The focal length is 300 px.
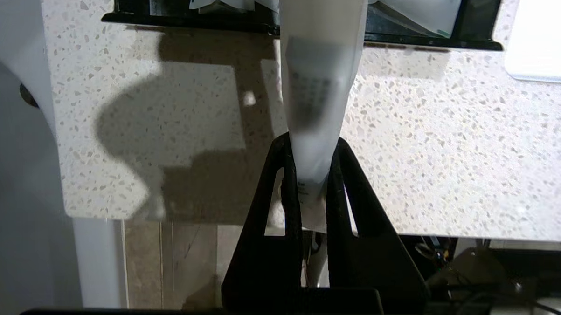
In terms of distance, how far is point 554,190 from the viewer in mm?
238

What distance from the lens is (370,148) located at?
0.746 ft

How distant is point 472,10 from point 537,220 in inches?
7.10

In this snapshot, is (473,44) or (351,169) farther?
(473,44)

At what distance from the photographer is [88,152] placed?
0.222m

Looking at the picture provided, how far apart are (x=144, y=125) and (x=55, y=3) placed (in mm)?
93

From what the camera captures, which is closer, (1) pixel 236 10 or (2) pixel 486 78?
(1) pixel 236 10

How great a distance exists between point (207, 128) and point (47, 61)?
0.118 metres

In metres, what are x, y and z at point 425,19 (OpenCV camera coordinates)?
(0.087, -0.084, 0.182)

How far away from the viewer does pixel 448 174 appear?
0.233 m

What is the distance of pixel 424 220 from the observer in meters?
0.243

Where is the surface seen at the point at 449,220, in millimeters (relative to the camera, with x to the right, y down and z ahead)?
(137, 51, 243)

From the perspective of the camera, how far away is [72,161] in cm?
22.4

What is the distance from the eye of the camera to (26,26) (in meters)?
0.205

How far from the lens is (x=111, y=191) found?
231mm

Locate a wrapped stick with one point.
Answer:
(318,80)

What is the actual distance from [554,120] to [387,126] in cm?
12.6

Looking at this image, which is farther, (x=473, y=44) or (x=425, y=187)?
(x=425, y=187)
